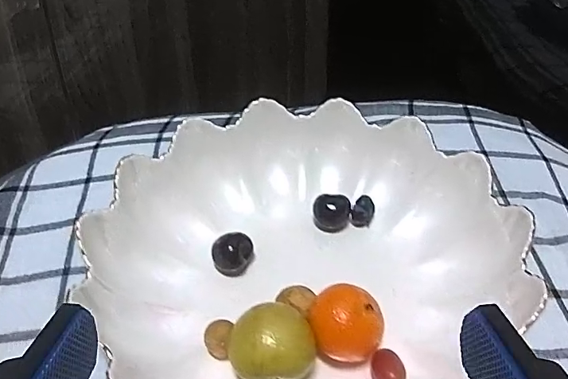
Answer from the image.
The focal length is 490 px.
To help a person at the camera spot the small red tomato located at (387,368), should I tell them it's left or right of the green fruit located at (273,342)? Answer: Right
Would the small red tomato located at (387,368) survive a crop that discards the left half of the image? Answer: Yes
